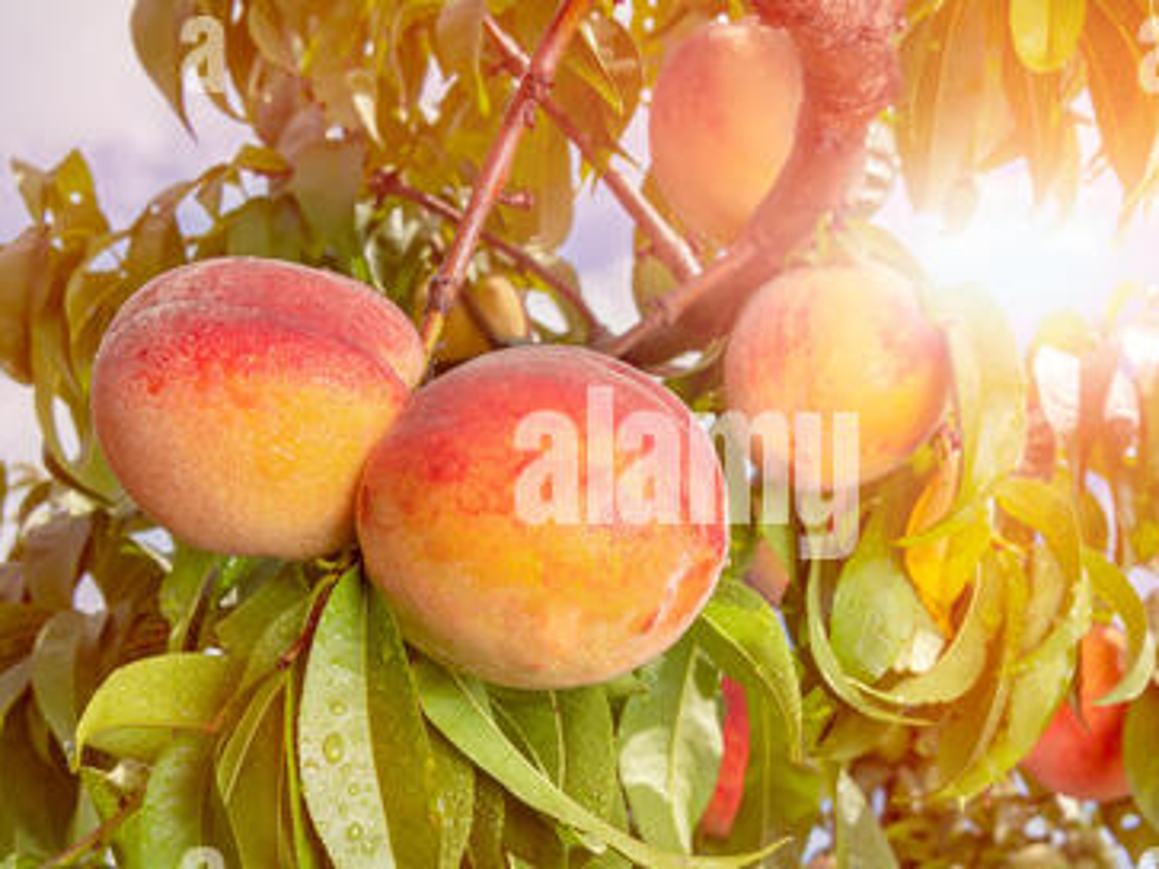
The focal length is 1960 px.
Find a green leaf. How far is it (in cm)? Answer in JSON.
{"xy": [368, 761], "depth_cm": 35.7}
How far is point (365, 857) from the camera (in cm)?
35.0
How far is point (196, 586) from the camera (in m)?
0.480
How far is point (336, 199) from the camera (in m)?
0.561
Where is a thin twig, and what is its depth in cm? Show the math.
Position in the image: (605, 167)
Edges: (483, 20), (694, 276)
Apparent size = √((694 − 483)² + (276 − 20)²) = 332 px
Actual size ≈ 9.4 cm
Distance = focal length × actual size / apparent size = 1960 × 9.4 / 332 = 55.5 cm
